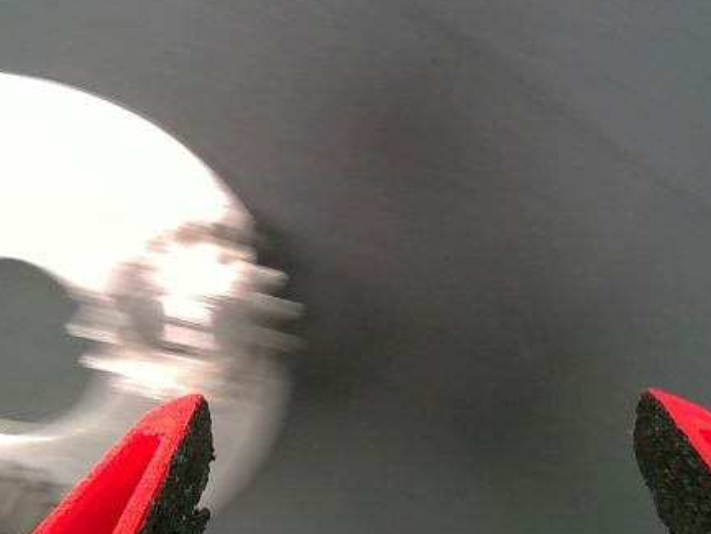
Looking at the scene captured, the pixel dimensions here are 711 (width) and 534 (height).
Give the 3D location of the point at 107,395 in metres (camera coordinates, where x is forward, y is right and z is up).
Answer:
(0.168, -0.066, -0.034)

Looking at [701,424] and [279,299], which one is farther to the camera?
[279,299]

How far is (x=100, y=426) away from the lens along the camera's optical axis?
0.557ft

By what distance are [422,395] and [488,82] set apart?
0.087 m

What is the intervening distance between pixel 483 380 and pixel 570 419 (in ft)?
0.102

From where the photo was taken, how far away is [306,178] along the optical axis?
6.27 inches

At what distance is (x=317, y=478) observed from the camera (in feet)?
0.613

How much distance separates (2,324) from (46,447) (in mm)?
35

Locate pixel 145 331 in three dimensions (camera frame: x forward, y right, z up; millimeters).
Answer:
(162, -54, -16)

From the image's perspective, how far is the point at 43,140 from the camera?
0.146 m

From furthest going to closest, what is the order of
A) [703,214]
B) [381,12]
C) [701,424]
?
1. [703,214]
2. [381,12]
3. [701,424]

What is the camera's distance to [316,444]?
18.3 centimetres

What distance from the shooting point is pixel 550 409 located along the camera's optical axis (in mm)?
186

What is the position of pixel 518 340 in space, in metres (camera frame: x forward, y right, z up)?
(0.178, 0.046, -0.021)

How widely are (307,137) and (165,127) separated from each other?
0.034 meters

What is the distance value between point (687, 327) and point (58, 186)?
174 millimetres

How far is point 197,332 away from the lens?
0.539 ft

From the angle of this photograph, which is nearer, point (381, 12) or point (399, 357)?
point (381, 12)

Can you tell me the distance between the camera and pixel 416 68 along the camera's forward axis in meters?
0.154

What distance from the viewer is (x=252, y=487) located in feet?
0.609

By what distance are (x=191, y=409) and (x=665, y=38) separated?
0.144 metres

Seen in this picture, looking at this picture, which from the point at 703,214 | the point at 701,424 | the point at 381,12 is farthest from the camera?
the point at 703,214

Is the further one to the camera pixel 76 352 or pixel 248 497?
pixel 248 497
